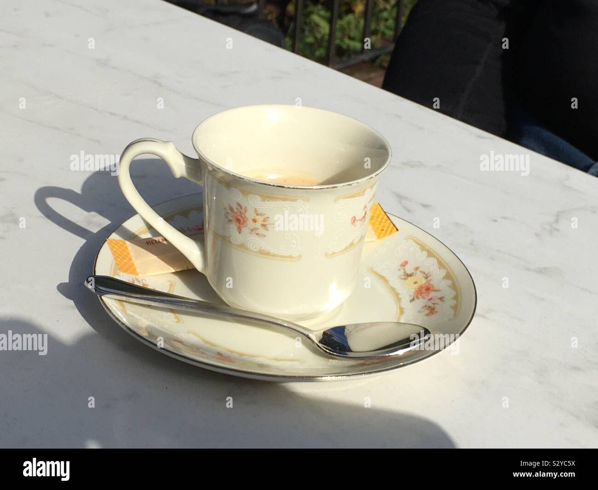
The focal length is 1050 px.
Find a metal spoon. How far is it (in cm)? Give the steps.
Pixel: (322, 338)
Edges: (85, 283), (422, 345)
Span in pixels = √((422 - 85)² + (345 - 283)²) = 343 px
Real span ≈ 12.9 cm
Depth = focal length × real span / span in pixels = 1050 × 12.9 / 343 = 39.5 cm
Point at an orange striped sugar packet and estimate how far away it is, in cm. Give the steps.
Pixel: (150, 255)
Edges: (114, 257), (203, 238)
Span in pixels = √((203 - 114)² + (257 - 238)²) = 91 px
Real span ≈ 3.8 cm
Depth = focal length × real span / span in pixels = 1050 × 3.8 / 91 = 43.8 cm
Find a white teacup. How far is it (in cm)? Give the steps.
Pixel: (274, 203)
Edges: (123, 153), (365, 234)
Span in pixels = √((365 - 123)² + (234 - 153)²) = 255 px
Real span ≈ 9.9 cm
Depth = focal length × real span / span in pixels = 1050 × 9.9 / 255 = 40.8 cm
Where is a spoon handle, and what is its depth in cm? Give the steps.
Pixel: (180, 302)
Edges: (85, 283), (309, 331)
Span in pixels = √((309 - 85)² + (331 - 283)²) = 229 px
Real span ≈ 8.7 cm
Depth = focal length × real span / span in pixels = 1050 × 8.7 / 229 = 39.9 cm
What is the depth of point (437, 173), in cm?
54.5
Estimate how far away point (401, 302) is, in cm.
43.3
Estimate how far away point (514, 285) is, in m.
0.459
